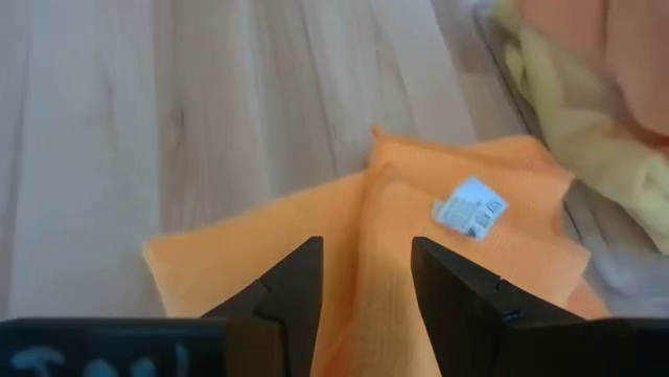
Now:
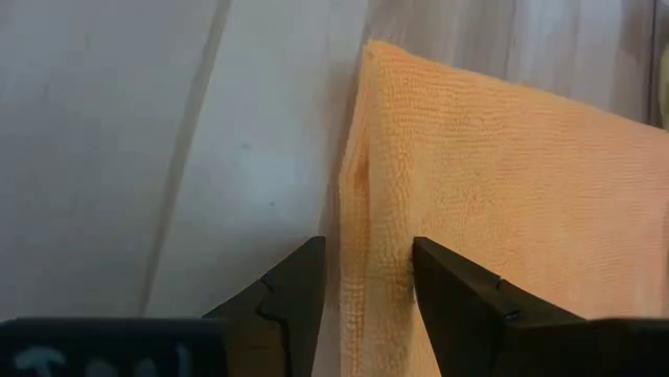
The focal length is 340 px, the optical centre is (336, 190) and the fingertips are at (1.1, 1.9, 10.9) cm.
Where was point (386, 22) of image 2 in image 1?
[183, 202]
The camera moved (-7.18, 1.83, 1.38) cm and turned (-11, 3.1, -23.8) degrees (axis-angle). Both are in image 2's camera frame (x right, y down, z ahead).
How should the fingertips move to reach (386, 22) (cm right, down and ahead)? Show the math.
Same point in image 1: (183, 202)
Lens distortion: small
Without the rotation = (183, 202) rotated by (11, -3.1, 23.8) degrees = (178, 67)
Parallax in x = 178 - 386 = -208 px
Pixels from centre = 178 - 336 = -158 px
Depth = (focal length * move right - pixels from centre * move ahead) / parallax = (340 * (-7.18) - (-158) * 1.38) / (-208) = (-2441.2 - (-218.04)) / (-208) = -2223.16 / (-208) = 10.7 cm
Right of the camera = (x - centre x) * depth / focal length = (386 - 336) * 10.7 / 340 = 1.6 cm
Down from the camera = (y - centre y) * depth / focal length = (22 - 190) * 10.7 / 340 = -5.3 cm
From the fingertips = (right, down, depth) - fingertips = (1.6, -5.3, 10.7) - (1.1, 1.9, 10.9) = (0.5, -7.2, -0.2) cm
Between the fingers? no
